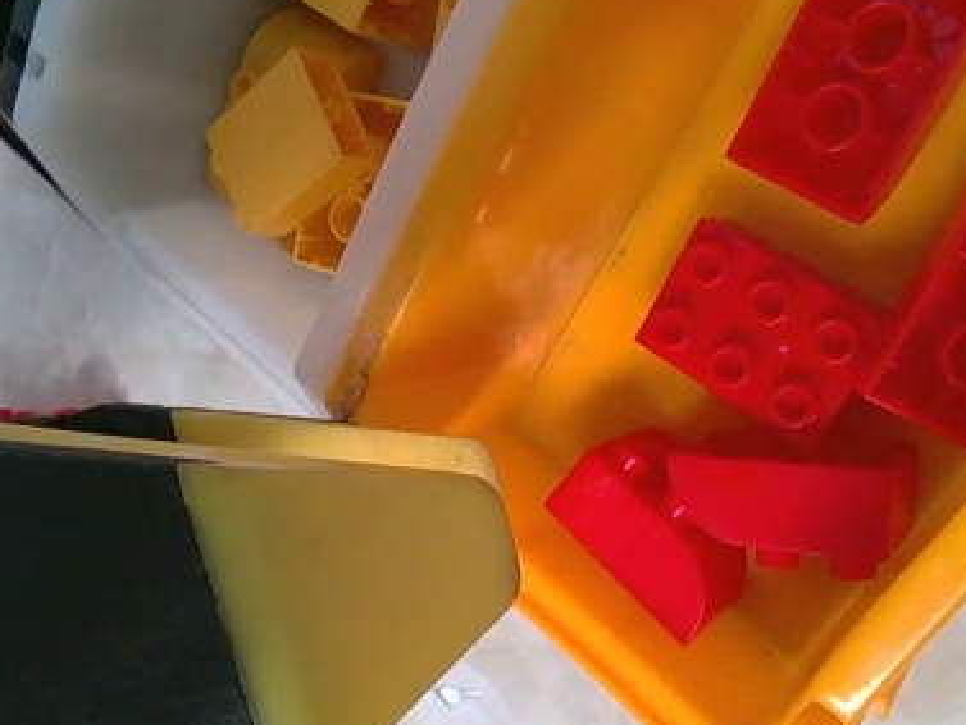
> With x growing to the right, is centre_x minus the yellow lego located at <288, 144>'s x less than zero?
no
> Suppose a light puff of air blows the red lego located at <841, 114> slightly toward the camera's right. Do the red lego located at <841, 114> and the yellow lego located at <288, 144> end up further apart or closer together?
further apart
